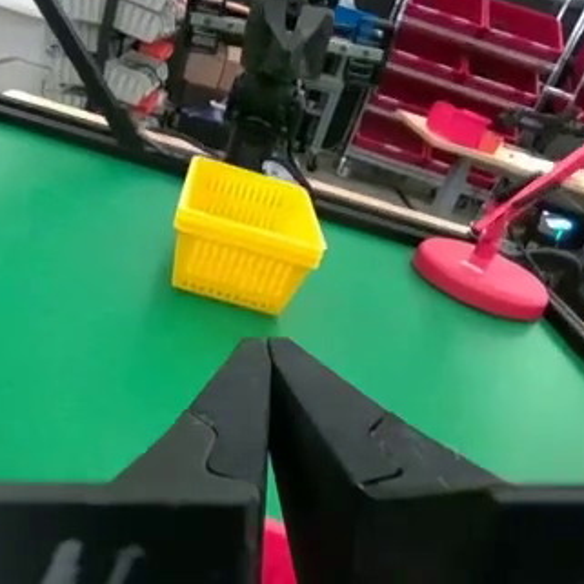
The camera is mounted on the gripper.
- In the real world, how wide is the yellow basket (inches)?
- About 4.3 in
